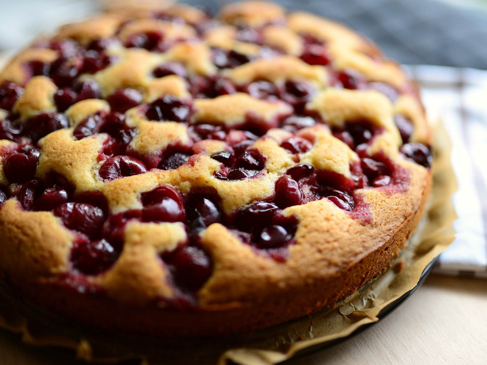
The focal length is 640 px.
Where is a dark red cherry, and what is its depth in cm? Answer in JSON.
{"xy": [81, 217], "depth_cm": 26.8}
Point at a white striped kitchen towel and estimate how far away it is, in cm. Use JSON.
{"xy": [478, 174], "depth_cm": 36.2}
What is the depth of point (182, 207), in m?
0.274
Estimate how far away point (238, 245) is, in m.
0.263
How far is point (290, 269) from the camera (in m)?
0.262
